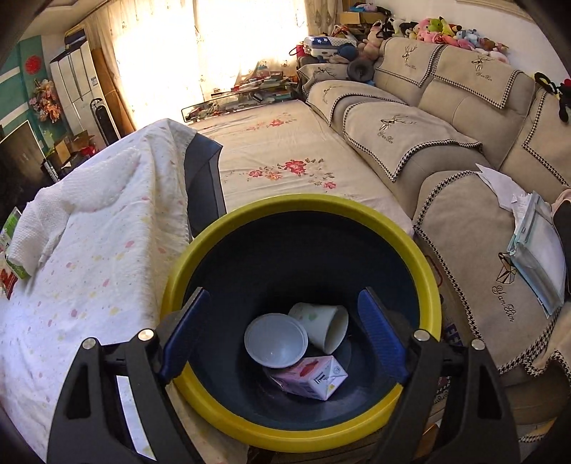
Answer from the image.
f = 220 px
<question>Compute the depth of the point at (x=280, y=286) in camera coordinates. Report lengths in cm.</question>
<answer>26.7 centimeters.</answer>
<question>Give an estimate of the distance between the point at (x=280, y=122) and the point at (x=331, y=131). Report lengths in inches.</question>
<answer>18.2 inches.</answer>
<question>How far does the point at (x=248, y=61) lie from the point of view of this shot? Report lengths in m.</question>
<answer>1.985 meters.</answer>
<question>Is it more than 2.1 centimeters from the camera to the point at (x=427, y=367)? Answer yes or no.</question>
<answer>Yes.</answer>
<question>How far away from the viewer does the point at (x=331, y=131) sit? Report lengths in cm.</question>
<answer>139.6 centimeters.</answer>
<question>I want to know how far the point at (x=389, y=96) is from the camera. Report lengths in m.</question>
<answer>1.212 meters.</answer>
